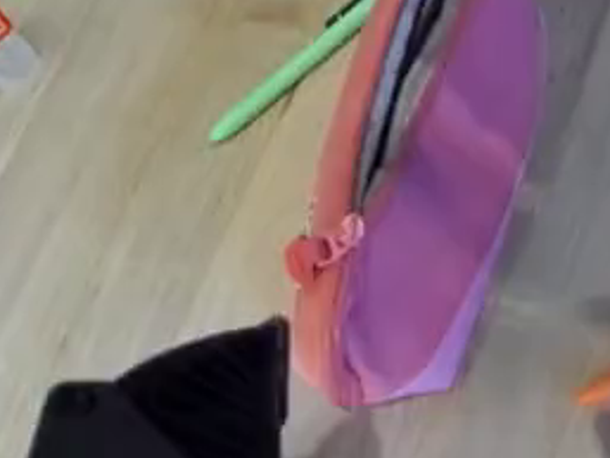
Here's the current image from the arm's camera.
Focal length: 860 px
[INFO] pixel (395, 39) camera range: 33.9 cm.
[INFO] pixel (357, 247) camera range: 31.7 cm.
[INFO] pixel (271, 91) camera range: 45.2 cm.
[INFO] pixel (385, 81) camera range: 33.4 cm.
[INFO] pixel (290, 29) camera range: 47.3 cm.
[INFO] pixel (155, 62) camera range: 48.3 cm.
